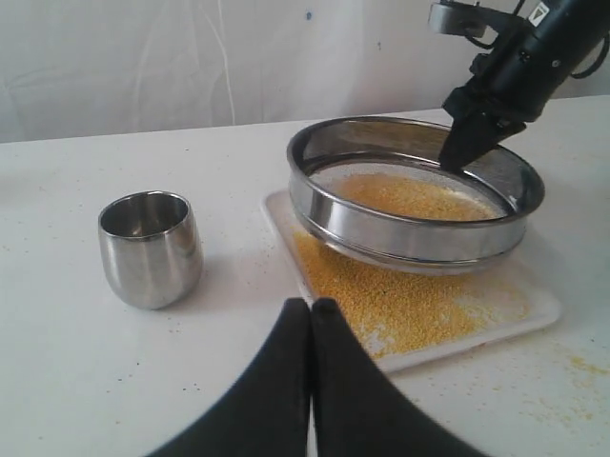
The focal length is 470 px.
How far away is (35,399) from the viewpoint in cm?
30.6

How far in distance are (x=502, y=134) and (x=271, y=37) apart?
1.461 feet

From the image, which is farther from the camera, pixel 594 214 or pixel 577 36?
pixel 594 214

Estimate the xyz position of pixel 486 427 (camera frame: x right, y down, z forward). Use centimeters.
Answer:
(11.3, 13.6, 29.3)

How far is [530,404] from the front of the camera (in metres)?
0.31

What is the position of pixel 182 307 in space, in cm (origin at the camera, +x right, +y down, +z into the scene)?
(-9.7, 8.0, 37.7)

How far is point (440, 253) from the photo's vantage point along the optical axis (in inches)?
12.54

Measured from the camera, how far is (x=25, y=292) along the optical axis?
0.39m

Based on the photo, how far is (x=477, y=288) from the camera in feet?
1.31

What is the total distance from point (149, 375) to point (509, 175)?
33.3cm

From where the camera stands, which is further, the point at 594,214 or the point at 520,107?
the point at 594,214

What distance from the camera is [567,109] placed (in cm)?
79.0

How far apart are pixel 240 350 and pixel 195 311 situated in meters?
0.06

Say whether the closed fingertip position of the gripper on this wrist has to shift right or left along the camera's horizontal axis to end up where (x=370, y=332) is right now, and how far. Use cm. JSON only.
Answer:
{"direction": "right", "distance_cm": 4.8}

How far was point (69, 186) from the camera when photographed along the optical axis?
551 mm

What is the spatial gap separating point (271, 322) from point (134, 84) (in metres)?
0.52

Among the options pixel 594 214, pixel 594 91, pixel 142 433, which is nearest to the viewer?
pixel 142 433

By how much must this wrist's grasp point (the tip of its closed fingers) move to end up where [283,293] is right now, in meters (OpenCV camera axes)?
(-0.019, 0.040, 0.272)

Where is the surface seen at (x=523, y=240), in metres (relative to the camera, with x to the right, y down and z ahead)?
(0.213, 0.032, 0.458)

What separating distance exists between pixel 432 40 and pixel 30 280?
2.170 ft

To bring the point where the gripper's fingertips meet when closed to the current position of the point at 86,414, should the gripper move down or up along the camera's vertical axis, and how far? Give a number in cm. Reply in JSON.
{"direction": "down", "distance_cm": 9.8}

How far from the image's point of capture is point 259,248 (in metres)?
0.45

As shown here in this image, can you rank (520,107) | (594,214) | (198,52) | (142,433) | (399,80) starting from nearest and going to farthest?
(142,433) → (520,107) → (594,214) → (198,52) → (399,80)

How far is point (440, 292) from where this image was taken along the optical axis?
394 millimetres

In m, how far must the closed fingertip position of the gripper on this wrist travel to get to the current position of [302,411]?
0.05

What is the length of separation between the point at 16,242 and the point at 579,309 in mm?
504
